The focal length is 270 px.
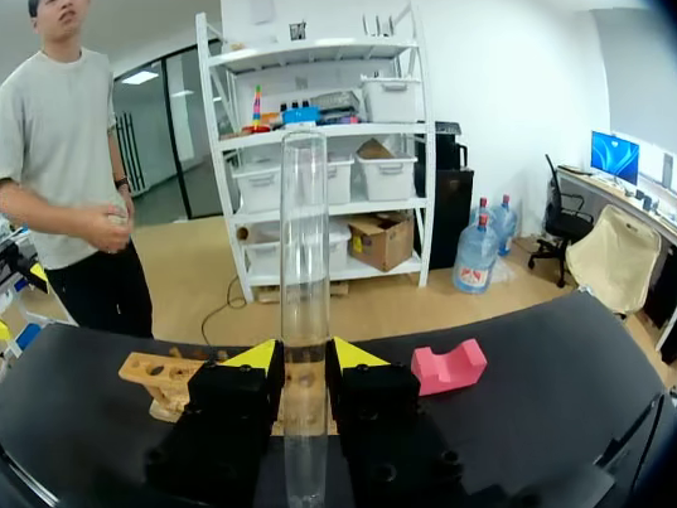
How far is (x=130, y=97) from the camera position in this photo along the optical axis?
2.27 m

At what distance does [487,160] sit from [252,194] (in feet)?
5.85

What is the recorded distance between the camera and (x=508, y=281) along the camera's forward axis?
63.71 inches

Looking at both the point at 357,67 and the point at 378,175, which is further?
the point at 357,67

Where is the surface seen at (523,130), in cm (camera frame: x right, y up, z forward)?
(159.0, 100.1, 165.8)

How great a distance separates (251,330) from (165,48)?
3376 mm

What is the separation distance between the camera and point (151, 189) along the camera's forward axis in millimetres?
2947

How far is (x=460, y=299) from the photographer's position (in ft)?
5.02

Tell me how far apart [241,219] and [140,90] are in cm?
292.7

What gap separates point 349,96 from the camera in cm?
127.2

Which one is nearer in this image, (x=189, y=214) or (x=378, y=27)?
(x=378, y=27)

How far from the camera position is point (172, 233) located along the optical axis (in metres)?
2.79

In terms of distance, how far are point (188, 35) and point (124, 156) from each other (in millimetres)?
1891

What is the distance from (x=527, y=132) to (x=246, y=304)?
2.60 metres

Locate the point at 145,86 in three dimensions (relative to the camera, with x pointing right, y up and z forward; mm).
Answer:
(-2429, 2170, 2235)

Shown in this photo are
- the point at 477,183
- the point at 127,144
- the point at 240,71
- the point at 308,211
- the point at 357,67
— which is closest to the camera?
the point at 308,211

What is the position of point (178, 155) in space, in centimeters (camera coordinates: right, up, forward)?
(-200.9, 125.0, 277.2)

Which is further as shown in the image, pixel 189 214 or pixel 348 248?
pixel 189 214

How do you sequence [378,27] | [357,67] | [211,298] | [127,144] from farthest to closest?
[127,144] → [211,298] → [357,67] → [378,27]

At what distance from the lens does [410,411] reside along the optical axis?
0.07 meters

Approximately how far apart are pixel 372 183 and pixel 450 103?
3.310 ft

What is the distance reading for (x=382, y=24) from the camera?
3.330 ft

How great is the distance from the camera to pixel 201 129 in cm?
265.8
